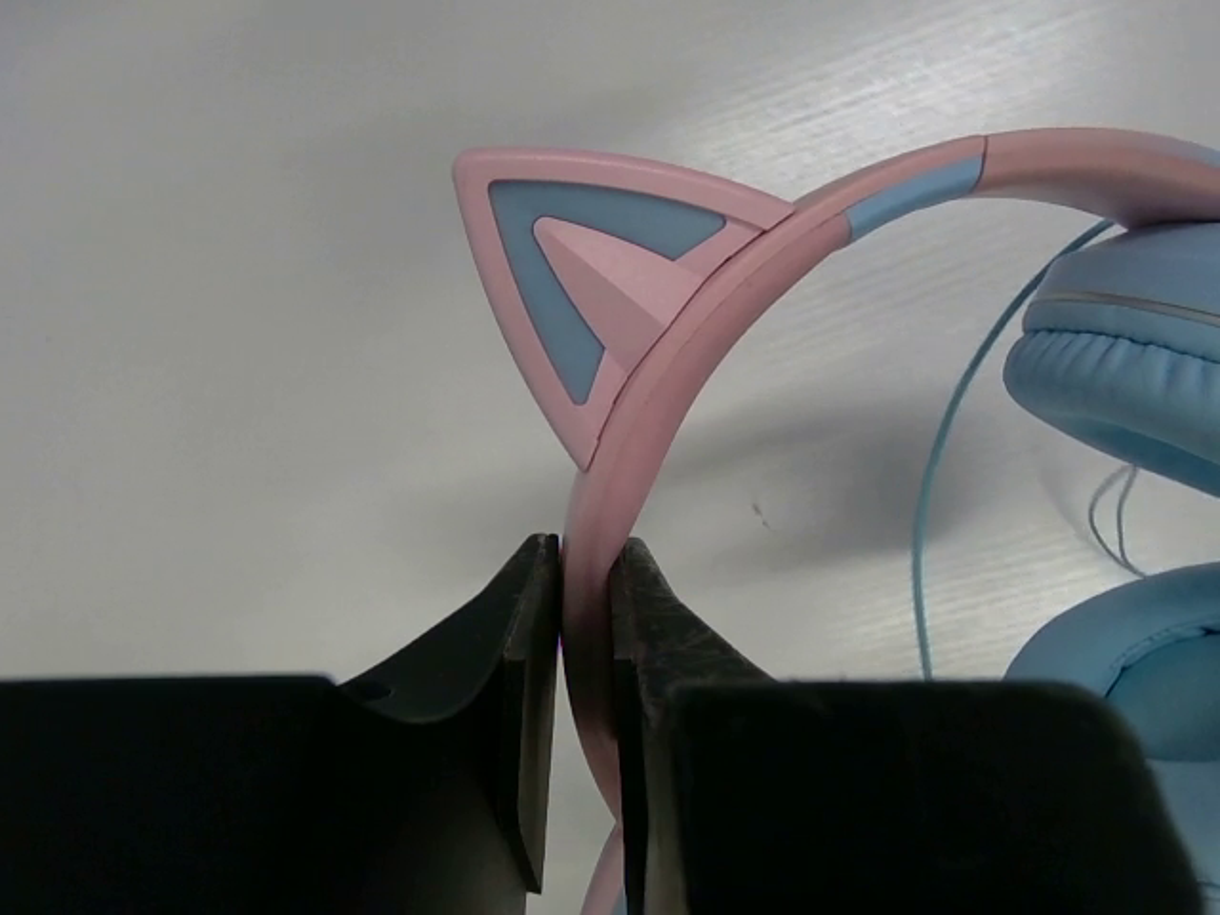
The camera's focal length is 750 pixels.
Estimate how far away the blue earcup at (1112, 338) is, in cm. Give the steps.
Real size ≈ 3.9 cm
Edges: (1112, 239), (1112, 454)
Size in pixels = 454 - 239 = 215 px
Distance from the camera = focal length * real size / size in pixels = 750 * 3.9 / 215 = 13.6 cm
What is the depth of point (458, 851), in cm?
6.3
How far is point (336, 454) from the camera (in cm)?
31.6
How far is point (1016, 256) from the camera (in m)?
0.274
